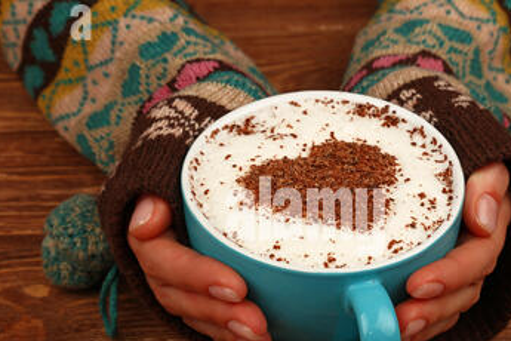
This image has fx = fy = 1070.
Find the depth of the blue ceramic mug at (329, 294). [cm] 40.6 cm
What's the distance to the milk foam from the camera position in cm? 46.4 cm
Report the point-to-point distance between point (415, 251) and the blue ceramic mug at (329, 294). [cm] 3.7 cm
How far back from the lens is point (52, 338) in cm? 49.3 cm
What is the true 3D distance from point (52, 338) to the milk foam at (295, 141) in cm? 14.5 cm
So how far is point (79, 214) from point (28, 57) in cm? 16.0 cm
